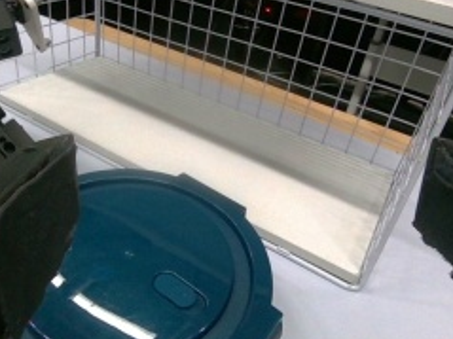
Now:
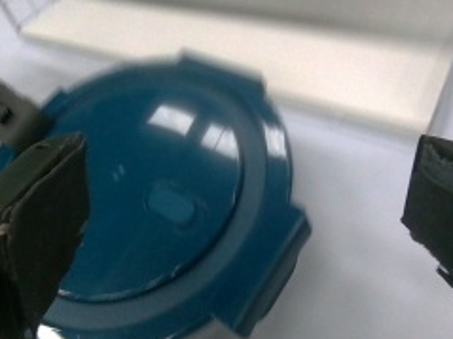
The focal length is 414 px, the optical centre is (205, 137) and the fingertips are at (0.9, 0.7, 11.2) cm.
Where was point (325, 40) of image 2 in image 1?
[279, 180]
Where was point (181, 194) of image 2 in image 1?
[183, 281]
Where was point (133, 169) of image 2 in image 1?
[142, 255]
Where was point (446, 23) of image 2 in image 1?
[373, 190]
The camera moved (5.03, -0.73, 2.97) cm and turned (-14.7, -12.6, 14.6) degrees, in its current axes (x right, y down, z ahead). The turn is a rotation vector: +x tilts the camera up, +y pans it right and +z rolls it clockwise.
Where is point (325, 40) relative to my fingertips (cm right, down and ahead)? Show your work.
Match in image 1: (279, 180)
Lens distortion: small
With the camera's turn undone = (279, 180) rotated by (14.7, 12.6, -14.6) degrees = (375, 39)
Parallax in x = 375 − 325 = 50 px
Pixels from centre = 375 − 205 = 170 px
Depth = (focal length × move right − pixels from centre × move ahead) / parallax = (414 × 5.03 − 170 × 2.97) / 50 = (2082.42 − 504.9) / 50 = 1577.52 / 50 = 31.6 cm
Right of the camera = (x − centre x) × depth / focal length = (325 − 205) × 31.6 / 414 = 9.2 cm
Down from the camera = (y − centre y) × depth / focal length = (40 − 137) × 31.6 / 414 = -7.4 cm
From the fingertips = (right, down, depth) − fingertips = (9.2, -7.4, 31.6) − (0.9, 0.7, 11.2) = (8.3, -8.1, 20.4) cm
If I closed now, would that point be between the fingertips? no
